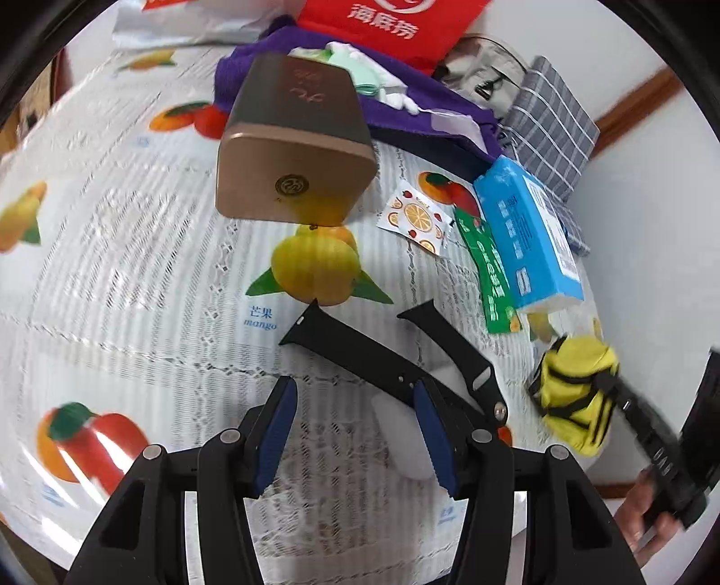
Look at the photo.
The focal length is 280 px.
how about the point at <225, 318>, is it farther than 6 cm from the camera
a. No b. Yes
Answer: b.
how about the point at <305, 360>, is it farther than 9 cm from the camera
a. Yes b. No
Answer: a.
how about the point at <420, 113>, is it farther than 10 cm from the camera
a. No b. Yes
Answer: b.
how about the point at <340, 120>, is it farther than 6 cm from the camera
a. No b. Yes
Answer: b.
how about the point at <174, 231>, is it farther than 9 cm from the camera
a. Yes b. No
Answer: a.
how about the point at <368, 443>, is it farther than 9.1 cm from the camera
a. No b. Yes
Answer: b.
